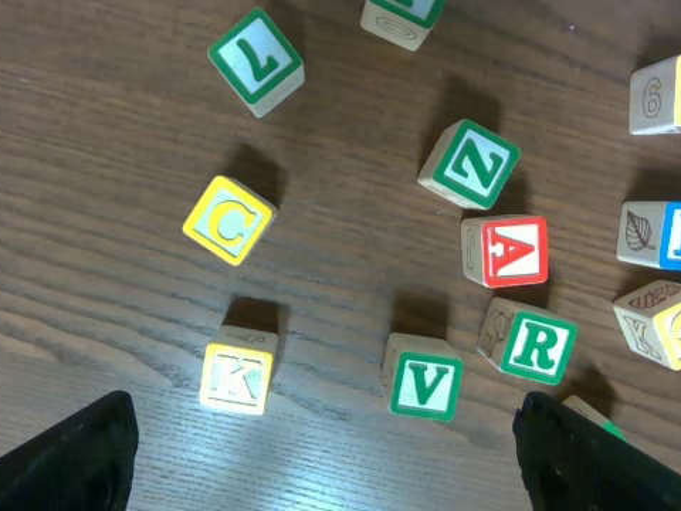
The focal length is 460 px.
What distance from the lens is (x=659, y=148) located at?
9.27 inches

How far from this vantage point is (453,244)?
0.235 metres

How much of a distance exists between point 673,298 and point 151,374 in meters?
0.257

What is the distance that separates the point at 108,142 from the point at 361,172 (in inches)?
4.90

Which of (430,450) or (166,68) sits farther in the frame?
(430,450)

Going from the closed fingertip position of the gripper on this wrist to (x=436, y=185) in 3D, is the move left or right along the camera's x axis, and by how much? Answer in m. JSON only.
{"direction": "right", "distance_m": 0.047}

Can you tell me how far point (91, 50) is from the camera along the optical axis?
215 mm

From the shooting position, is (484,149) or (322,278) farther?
(322,278)

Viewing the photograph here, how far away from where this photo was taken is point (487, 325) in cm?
23.5

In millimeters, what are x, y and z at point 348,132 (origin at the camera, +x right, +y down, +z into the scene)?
(4, -60, 226)

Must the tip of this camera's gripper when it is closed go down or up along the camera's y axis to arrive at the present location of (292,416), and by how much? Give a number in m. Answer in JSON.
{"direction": "down", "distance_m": 0.051}

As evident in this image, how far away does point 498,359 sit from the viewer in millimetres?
216

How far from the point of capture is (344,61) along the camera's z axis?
0.222m

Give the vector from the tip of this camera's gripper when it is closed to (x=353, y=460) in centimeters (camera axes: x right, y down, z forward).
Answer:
(1.2, 7.6, 15.1)

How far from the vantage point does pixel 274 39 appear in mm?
190

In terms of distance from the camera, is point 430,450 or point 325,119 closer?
point 325,119

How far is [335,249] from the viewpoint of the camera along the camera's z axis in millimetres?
232

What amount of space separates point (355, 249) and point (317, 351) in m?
0.056

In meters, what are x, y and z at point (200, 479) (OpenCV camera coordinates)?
(-0.075, 0.120, 0.243)

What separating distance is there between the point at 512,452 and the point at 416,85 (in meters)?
0.198

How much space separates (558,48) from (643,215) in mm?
90

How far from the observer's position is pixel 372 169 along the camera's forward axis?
0.229 meters

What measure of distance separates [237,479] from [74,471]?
0.195 metres

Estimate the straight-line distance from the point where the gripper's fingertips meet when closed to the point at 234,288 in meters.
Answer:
0.146

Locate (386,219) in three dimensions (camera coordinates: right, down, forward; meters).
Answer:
(0.023, -0.018, 0.232)
